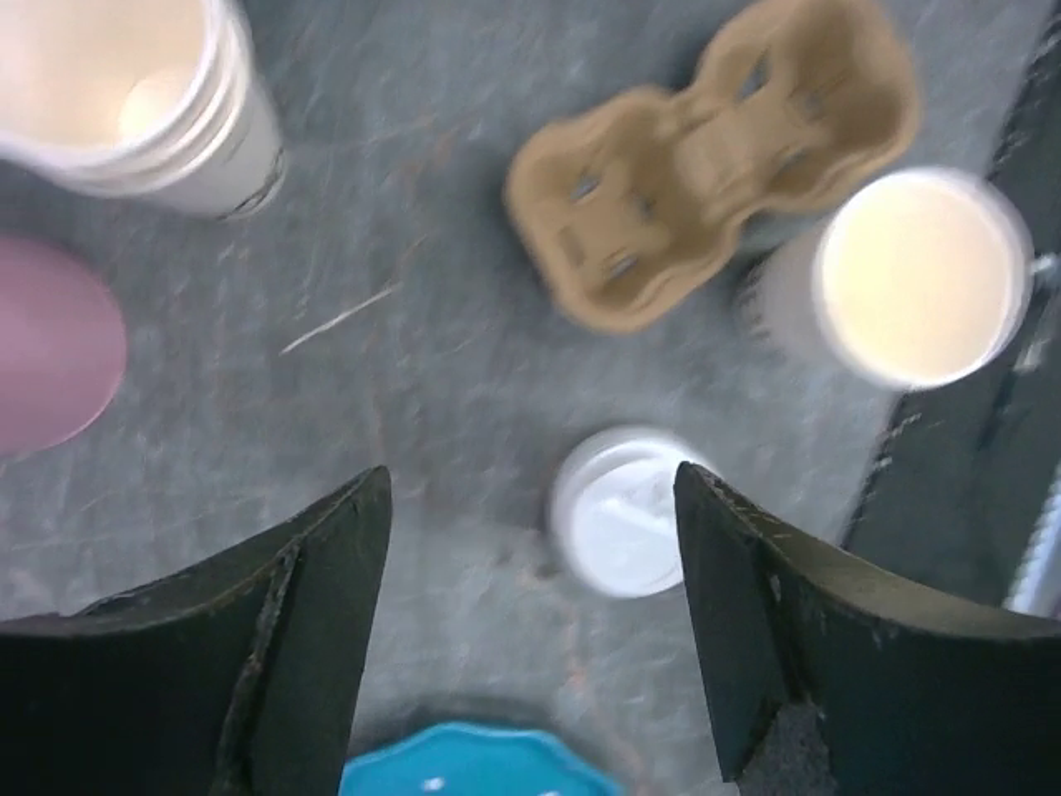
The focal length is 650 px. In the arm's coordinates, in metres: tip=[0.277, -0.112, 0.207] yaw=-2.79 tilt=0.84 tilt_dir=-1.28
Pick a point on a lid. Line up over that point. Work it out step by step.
Lid: pixel (622, 516)
Where the gripper would land: (513, 417)
Error right in the image ≈ 0.057 m
Error up in the image ≈ -0.052 m
Image right, in the arm's axes = (cos(yaw), sin(yaw)) = (cos(-2.79), sin(-2.79)) = (-0.939, -0.344)
Image up, in the arm's axes = (-sin(yaw), cos(yaw)) = (0.344, -0.939)
Move = error right × image right + error up × image up = 0.057 × (-0.939, -0.344) + (-0.052) × (0.344, -0.939) = (-0.071, 0.029) m
Target = tip + move = (0.277, -0.112) + (-0.071, 0.029) = (0.206, -0.083) m
Length of the move = √((-0.071)² + 0.029²) = 0.077 m
Lined up before moving (within 0.02 m)? 0.077 ≥ 0.02, so no
